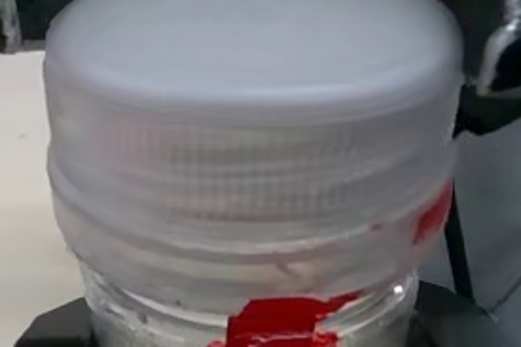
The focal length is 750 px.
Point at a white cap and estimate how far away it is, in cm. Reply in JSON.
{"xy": [252, 109], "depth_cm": 5.2}
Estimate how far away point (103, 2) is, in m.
0.066
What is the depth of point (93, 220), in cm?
6.2
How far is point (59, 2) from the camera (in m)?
0.070
